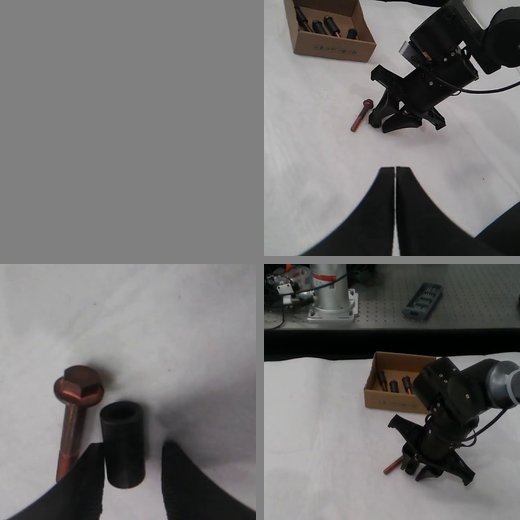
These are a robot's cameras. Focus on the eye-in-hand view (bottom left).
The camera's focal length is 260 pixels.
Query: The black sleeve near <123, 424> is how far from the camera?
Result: ~101 mm
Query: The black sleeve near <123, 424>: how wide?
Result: ~17 mm
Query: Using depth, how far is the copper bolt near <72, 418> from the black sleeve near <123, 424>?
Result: ~23 mm
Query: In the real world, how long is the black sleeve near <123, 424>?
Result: ~38 mm
